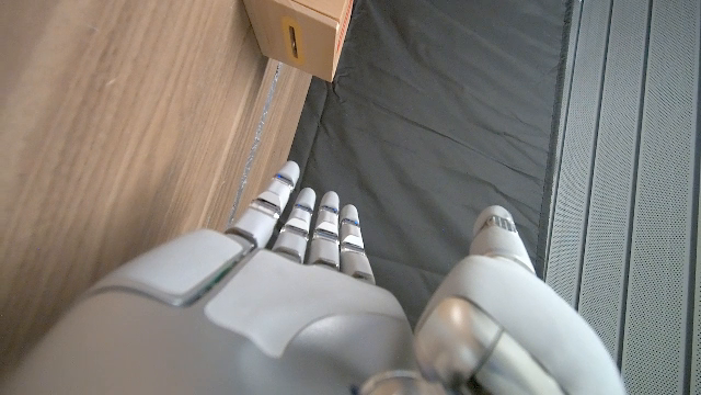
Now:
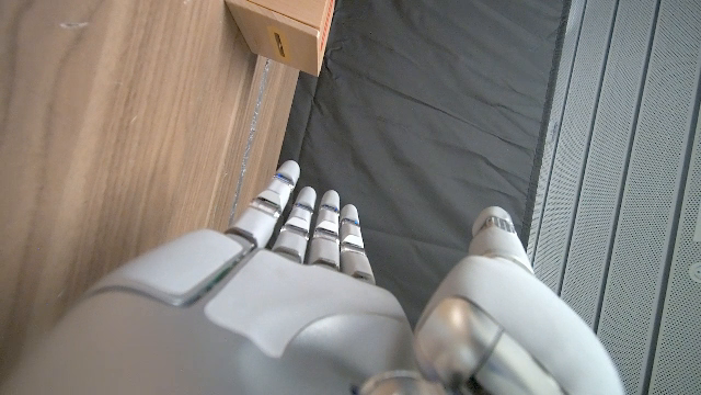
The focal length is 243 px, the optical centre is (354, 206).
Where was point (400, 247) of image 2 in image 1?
[407, 277]
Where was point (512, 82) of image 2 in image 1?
[516, 113]
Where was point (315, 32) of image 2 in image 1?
[335, 23]
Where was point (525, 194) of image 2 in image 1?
[536, 225]
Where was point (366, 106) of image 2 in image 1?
[373, 130]
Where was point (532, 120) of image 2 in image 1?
[539, 149]
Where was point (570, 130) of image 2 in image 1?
[570, 164]
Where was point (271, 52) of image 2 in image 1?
[283, 52]
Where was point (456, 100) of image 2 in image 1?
[462, 127]
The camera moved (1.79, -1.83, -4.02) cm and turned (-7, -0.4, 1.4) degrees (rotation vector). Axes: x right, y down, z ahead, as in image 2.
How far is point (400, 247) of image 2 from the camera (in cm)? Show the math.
Same point in image 1: (407, 277)
Lens distortion: small
Corrected for the turn = (407, 277) rotated by (7, 0.4, -1.4) degrees = (409, 245)
Parallax in x = 409 - 400 = 9 px, too small to triangulate
Depth by eye ≈ 72.5 cm
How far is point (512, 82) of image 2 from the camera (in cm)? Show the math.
Same point in image 1: (516, 113)
Lens distortion: small, but non-square pixels can throw off triangulation
Depth by eye ≈ 82.5 cm
